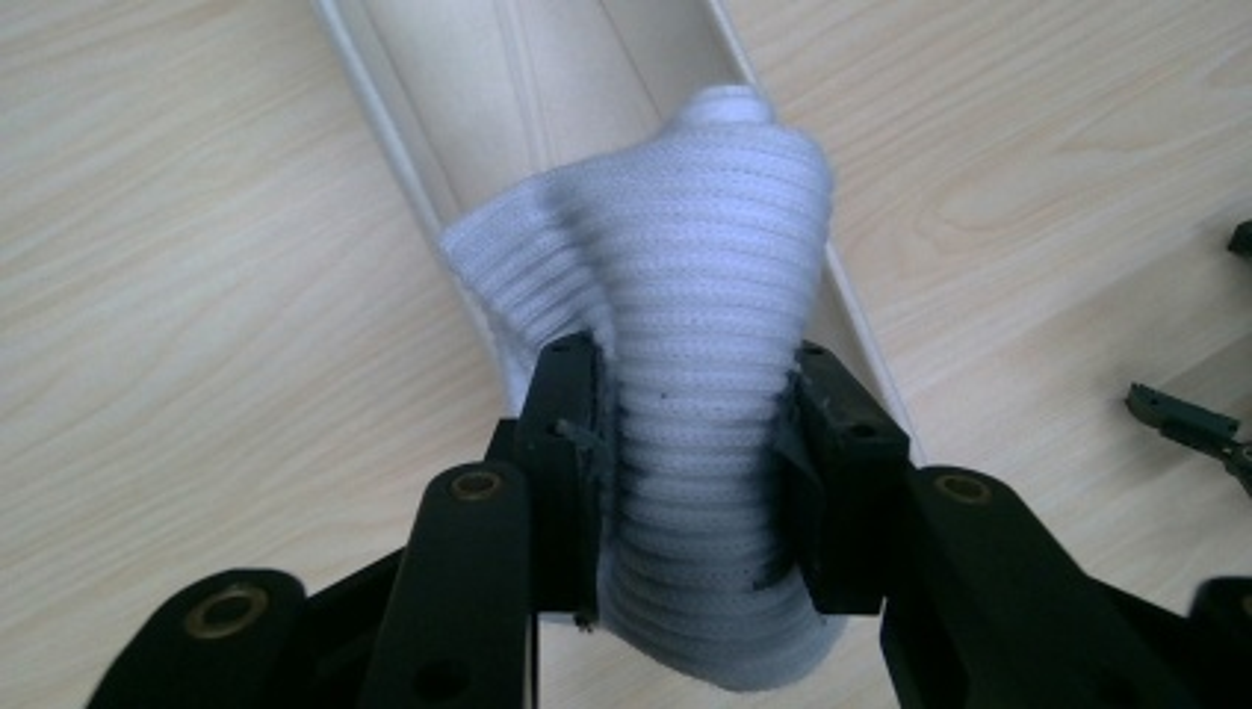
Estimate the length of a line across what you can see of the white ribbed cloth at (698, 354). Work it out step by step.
Real size ≈ 8.4 cm
Edges: (612, 153), (826, 649)
Size in the image = √((826 − 612)² + (649 − 153)²) = 540 px
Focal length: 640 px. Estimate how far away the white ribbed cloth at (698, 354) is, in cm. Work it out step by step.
Distance from the camera = focal length × real size / size in the image = 640 × 8.4 / 540 = 10.0 cm
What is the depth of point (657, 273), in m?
0.09
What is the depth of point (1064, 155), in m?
0.31
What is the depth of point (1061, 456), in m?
0.31
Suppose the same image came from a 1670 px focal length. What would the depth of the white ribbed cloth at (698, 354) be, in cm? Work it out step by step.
Distance from the camera = focal length × real size / size in the image = 1670 × 8.4 / 540 = 26.0 cm
